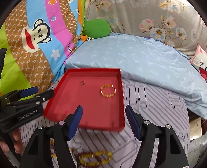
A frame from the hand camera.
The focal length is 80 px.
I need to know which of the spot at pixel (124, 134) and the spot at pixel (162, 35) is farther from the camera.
the spot at pixel (162, 35)

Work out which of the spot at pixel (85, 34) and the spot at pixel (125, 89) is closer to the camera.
the spot at pixel (125, 89)

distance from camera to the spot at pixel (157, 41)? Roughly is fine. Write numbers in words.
seven hundred five millimetres

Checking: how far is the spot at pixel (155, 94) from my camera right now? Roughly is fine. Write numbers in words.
two hundred seventy-six millimetres

